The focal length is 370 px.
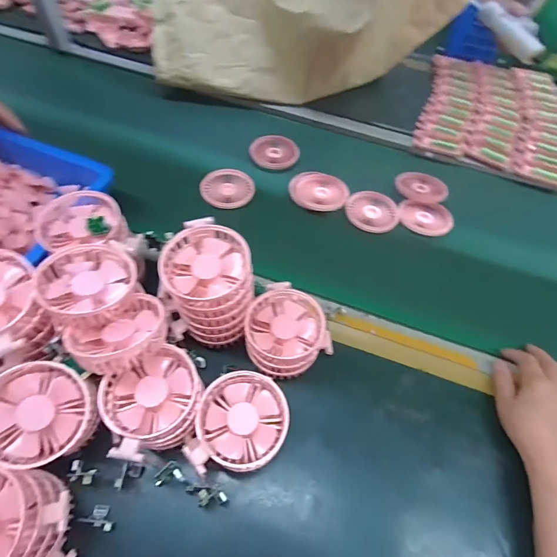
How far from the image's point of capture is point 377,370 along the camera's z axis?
0.472 m

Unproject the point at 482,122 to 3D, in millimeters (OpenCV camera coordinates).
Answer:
(439, -337, 797)

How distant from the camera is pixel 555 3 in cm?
92.0

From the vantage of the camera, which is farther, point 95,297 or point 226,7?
point 226,7

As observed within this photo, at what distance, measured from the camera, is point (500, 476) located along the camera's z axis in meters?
0.417

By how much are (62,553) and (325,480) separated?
267mm

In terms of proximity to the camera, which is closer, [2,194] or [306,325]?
[306,325]

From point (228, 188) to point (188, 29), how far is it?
0.398 m

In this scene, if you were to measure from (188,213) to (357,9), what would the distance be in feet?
1.552

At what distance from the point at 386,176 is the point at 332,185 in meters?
0.139

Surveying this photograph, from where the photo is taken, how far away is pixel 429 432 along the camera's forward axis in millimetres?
445

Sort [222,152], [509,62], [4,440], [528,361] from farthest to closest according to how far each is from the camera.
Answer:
1. [509,62]
2. [222,152]
3. [528,361]
4. [4,440]

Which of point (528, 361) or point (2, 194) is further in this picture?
point (2, 194)

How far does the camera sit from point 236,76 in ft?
2.603

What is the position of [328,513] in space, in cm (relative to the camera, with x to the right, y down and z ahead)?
(5.3, 25.1, 39.5)

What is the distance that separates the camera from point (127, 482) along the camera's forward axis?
0.400 metres

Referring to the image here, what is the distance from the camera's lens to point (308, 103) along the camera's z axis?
32.24 inches

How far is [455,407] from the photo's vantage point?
0.459 m

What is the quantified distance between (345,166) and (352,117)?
0.152 metres

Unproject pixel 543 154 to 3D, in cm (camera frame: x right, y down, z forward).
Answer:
(52.8, -24.7, 73.7)

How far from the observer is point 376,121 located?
78.6 cm

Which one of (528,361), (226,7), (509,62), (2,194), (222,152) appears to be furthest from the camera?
(509,62)

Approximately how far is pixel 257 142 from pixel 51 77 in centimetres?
38.6
